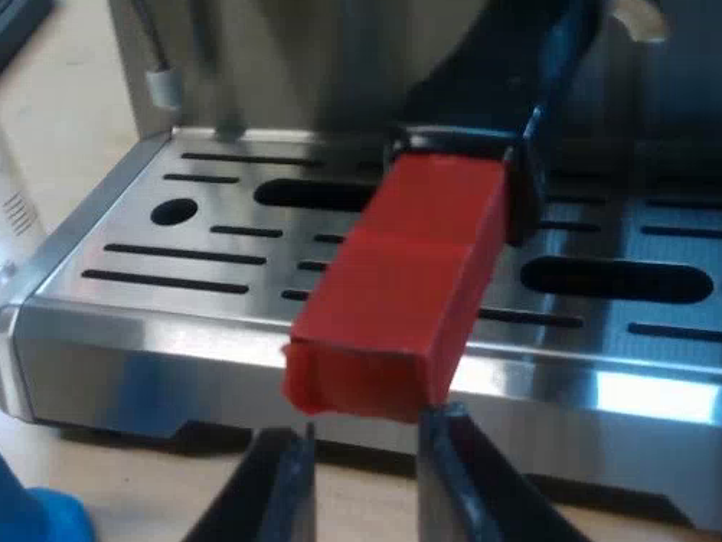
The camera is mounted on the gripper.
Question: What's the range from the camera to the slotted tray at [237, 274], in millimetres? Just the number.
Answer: 304

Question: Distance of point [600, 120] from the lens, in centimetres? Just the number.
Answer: 32.6

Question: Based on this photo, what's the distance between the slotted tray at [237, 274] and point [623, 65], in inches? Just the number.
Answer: 6.0

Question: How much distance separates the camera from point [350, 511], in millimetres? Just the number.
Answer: 289

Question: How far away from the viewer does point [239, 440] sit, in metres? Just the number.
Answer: 0.320

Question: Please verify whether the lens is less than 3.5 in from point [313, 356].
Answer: nope

